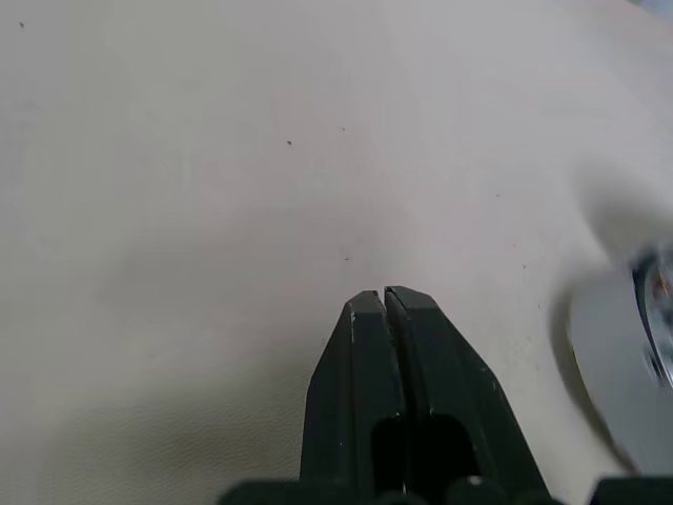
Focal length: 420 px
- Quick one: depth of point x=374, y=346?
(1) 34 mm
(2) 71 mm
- (2) 71 mm
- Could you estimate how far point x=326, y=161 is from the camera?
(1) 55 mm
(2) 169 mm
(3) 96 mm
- (2) 169 mm
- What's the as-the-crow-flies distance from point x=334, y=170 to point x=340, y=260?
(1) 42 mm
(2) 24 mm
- (1) 42 mm
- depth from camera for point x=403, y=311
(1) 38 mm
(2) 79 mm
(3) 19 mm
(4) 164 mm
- (2) 79 mm
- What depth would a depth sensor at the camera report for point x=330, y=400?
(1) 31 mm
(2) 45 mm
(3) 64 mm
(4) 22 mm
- (3) 64 mm
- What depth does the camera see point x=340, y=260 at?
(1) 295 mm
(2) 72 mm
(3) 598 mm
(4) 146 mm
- (4) 146 mm
